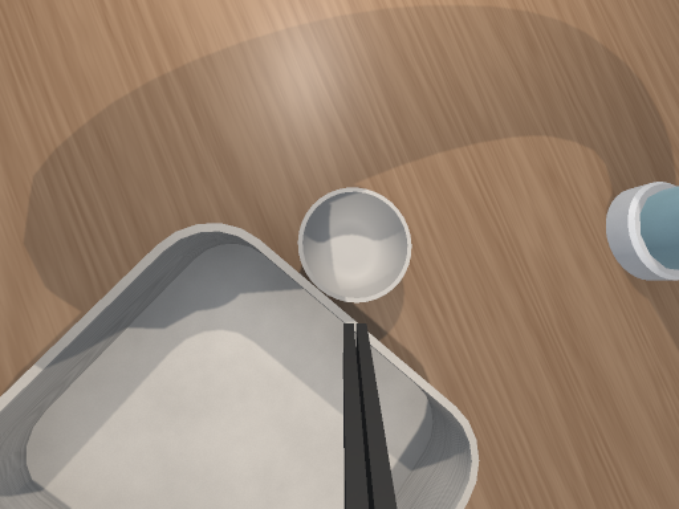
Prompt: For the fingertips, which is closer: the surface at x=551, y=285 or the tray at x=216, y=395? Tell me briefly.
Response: It's the tray that's closer.

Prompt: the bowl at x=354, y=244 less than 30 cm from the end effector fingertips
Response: Yes.

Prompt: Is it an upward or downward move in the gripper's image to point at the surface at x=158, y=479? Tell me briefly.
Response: Camera frame says down.

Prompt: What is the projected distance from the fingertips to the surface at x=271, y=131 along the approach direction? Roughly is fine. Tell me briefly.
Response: Around 15 cm forward.

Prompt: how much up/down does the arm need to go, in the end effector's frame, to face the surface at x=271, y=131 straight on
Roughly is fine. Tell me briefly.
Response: You need 9 cm up.

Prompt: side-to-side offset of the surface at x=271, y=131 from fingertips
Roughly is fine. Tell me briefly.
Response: Around 6 cm to the left.

